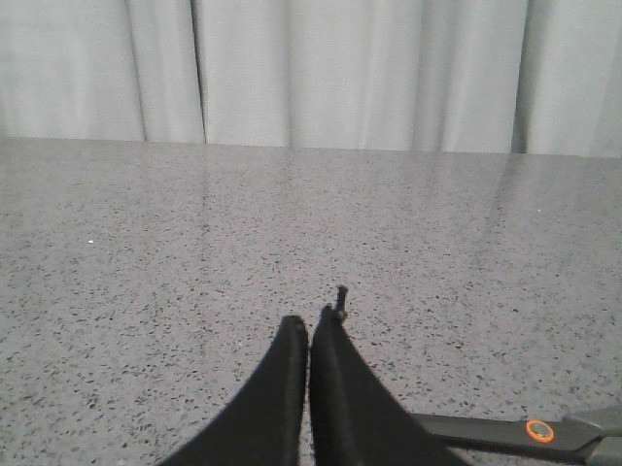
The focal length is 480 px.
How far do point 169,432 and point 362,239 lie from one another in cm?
21.3

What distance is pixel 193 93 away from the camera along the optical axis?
0.556 m

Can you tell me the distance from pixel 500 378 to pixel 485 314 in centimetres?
5.7

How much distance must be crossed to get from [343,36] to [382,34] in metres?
0.045

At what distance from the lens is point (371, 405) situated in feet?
0.251

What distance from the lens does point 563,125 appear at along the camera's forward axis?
612 mm

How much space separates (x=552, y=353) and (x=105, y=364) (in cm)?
22.7

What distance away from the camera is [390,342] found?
0.257m

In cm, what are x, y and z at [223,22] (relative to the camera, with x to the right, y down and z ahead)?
(-9.6, -20.8, 52.4)

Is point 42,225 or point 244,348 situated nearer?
point 244,348

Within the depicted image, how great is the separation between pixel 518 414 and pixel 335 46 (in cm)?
45.0

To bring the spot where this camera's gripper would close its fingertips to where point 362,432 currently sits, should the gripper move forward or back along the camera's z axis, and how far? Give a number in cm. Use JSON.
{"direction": "back", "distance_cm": 4.7}

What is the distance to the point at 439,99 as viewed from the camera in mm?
597

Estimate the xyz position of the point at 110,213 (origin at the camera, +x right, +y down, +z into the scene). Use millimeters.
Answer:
(-165, 0, 394)

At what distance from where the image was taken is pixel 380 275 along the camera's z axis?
1.055 ft

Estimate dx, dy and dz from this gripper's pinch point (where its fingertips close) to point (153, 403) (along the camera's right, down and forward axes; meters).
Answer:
(-0.068, 0.049, 0.093)

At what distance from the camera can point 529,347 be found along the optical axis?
260mm

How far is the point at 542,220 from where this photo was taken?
426 millimetres

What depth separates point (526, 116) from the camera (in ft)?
2.033

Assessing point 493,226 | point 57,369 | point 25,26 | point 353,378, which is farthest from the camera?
point 25,26

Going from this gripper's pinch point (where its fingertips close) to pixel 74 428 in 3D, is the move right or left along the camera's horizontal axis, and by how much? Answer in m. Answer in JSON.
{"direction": "left", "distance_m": 0.096}

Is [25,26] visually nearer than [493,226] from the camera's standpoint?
No

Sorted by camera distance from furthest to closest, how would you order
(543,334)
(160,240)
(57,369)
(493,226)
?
(493,226), (160,240), (543,334), (57,369)

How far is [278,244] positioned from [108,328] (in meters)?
0.136

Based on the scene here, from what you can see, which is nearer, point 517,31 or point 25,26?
point 25,26

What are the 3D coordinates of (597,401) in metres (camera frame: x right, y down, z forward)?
(0.133, 0.088, 0.225)

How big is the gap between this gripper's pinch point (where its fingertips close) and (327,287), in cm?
18.8
